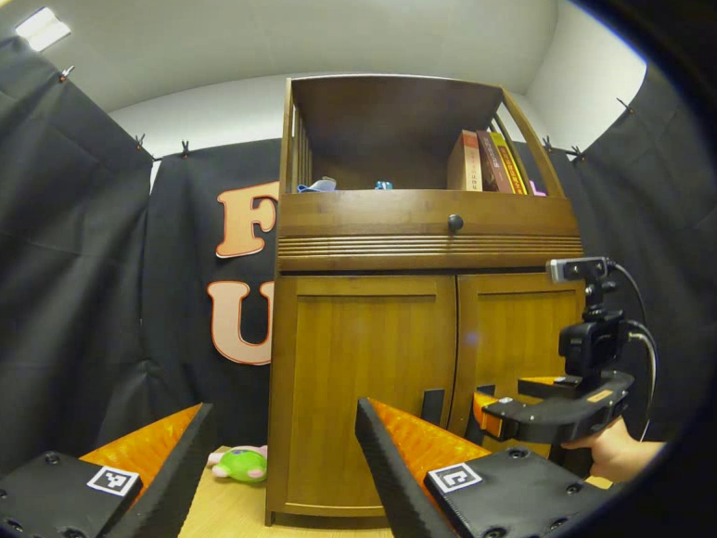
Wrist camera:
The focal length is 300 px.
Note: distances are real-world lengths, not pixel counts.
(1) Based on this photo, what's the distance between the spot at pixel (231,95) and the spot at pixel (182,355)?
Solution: 228.0 cm
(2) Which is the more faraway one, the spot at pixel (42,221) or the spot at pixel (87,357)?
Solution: the spot at pixel (87,357)
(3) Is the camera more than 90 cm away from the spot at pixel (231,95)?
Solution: yep
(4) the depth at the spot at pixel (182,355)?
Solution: 90.1 cm
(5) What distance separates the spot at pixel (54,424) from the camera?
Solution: 34.8 cm
